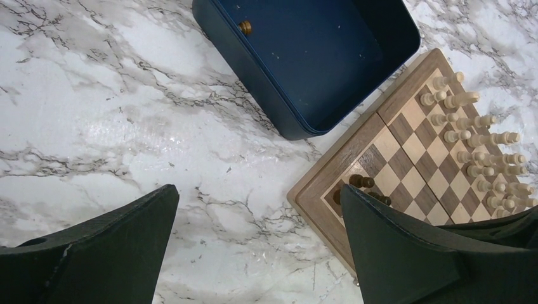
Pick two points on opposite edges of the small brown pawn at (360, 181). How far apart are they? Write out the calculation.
True size ~ 2.8 cm
Edge pixels: (349, 178), (374, 185)
Size in the image = sqrt((374 - 349)**2 + (185 - 178)**2) = 26 px
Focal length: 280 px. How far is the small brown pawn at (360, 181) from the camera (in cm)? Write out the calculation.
Depth = focal length * true size / size in the image = 280 * 2.8 / 26 = 30.2 cm
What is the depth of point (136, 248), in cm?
10.2
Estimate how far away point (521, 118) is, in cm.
46.3
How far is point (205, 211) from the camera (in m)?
0.27
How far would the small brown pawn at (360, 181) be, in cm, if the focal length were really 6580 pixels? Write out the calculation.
Depth = focal length * true size / size in the image = 6580 * 2.8 / 26 = 708.6 cm
